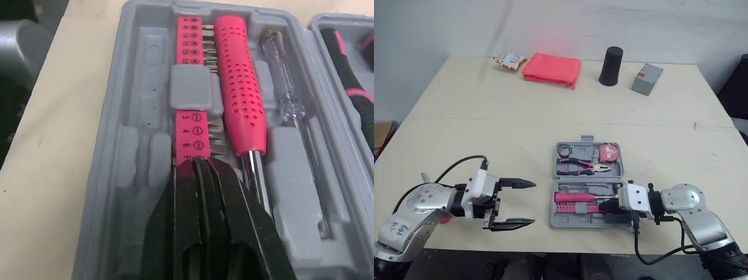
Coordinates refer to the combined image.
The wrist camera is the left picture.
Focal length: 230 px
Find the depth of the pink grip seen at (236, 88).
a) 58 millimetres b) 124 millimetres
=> b
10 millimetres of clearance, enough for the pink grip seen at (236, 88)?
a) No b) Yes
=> a
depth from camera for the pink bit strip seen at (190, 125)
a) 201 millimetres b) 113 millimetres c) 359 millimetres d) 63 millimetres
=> b
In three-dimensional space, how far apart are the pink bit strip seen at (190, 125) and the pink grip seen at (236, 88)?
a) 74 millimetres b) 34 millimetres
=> b
